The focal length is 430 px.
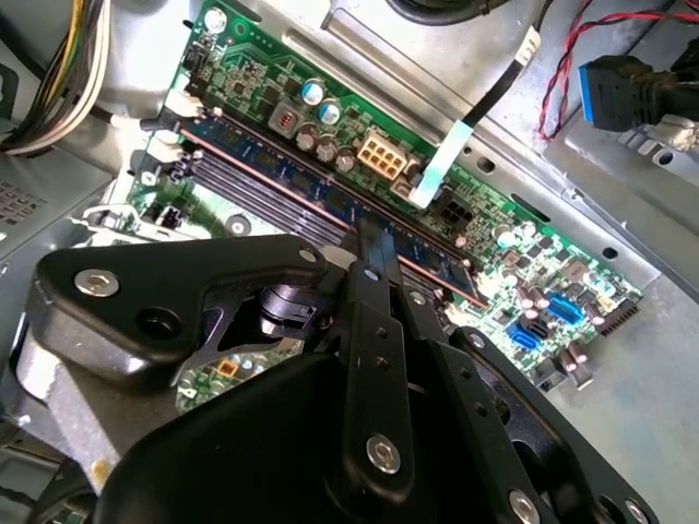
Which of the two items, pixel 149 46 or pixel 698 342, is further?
pixel 698 342

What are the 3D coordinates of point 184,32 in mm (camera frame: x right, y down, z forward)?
(-66, -91, 171)

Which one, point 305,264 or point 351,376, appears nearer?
point 351,376

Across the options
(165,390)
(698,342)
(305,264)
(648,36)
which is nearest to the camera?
(165,390)

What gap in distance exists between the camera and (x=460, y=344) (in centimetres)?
11.7

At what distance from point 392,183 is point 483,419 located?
124mm

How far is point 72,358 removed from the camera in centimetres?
6.7

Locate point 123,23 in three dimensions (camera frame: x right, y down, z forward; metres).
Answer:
(-0.089, -0.094, 0.169)

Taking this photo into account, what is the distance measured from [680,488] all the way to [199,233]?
0.234 metres

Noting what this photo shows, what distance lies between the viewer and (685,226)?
116 millimetres

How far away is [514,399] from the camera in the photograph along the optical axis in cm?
10.2

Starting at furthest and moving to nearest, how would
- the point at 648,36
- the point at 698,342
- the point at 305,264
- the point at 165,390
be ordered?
the point at 698,342 > the point at 648,36 > the point at 305,264 > the point at 165,390

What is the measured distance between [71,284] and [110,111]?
146 millimetres

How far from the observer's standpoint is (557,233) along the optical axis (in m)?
0.206

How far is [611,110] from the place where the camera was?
5.69 inches

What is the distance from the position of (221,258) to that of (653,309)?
0.225 meters

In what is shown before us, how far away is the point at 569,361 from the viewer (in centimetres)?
23.5

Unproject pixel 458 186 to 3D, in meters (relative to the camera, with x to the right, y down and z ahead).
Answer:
(0.049, -0.034, 0.193)

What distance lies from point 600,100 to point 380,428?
0.459 feet

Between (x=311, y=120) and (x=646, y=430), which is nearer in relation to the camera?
(x=311, y=120)

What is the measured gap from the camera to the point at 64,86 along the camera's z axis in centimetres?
17.1

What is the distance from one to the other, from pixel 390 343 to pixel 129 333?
0.165ft

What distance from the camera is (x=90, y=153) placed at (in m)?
0.196
